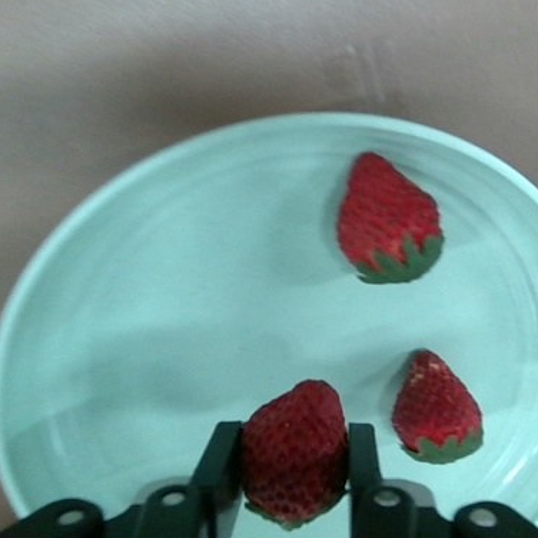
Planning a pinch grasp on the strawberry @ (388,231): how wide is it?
The strawberry @ (388,231): about 2.9 cm.
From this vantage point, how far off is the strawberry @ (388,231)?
The camera is 15.8 cm from the strawberry @ (388,231).
